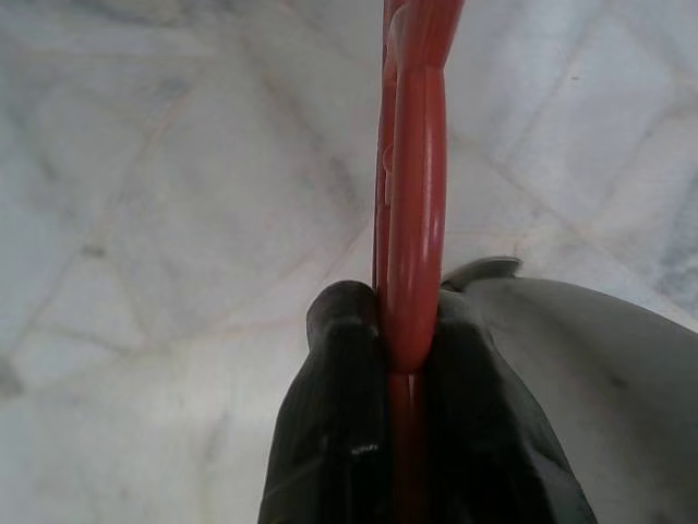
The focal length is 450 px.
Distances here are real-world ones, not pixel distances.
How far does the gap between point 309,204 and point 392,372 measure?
21.91 inches

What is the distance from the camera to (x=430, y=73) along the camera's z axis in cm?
6.5

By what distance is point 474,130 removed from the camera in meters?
0.607

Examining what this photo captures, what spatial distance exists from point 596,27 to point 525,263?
338mm

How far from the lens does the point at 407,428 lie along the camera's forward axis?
6.6cm

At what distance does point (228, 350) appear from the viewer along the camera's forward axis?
0.633m

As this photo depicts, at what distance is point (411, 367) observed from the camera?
0.070 metres

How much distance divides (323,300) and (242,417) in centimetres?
62.2

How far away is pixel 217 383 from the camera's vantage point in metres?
0.637

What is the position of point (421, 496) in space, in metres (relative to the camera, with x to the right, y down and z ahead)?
(0.010, 0.034, 0.064)

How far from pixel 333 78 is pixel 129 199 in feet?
1.086

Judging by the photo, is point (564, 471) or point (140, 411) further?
point (140, 411)

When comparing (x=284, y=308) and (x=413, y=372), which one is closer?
(x=413, y=372)

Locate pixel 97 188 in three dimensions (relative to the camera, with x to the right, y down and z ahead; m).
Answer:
(-0.360, -0.106, 0.619)

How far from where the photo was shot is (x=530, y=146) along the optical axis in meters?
0.610

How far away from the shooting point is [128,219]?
622mm

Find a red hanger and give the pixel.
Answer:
(413, 195)
